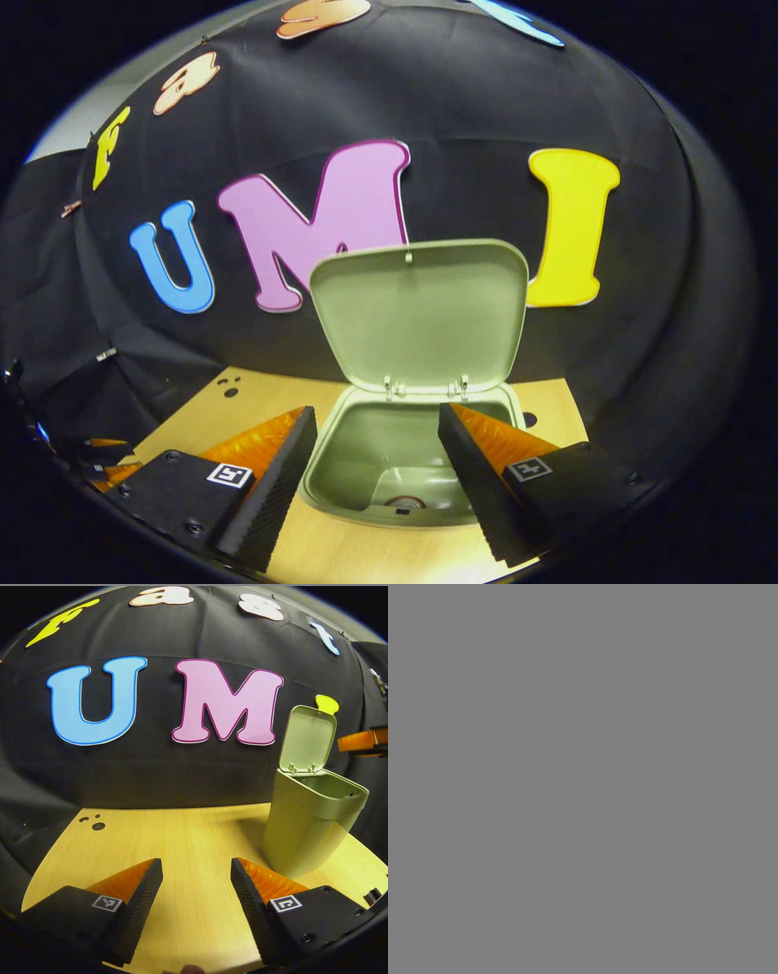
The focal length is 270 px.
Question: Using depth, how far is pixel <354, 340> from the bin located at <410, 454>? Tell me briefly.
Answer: I'd say 26.7 centimeters.

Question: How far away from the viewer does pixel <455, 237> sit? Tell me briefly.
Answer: I'd say 36.3 centimeters.

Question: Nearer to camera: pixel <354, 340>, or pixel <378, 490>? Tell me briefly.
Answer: Pixel <354, 340> is closer.

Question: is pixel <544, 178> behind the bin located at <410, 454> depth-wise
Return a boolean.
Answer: false

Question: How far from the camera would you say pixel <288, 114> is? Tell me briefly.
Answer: Looks like 29.5 centimeters.

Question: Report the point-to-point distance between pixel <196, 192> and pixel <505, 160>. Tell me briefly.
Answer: ~55.3 centimeters

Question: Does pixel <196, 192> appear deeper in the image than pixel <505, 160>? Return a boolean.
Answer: true

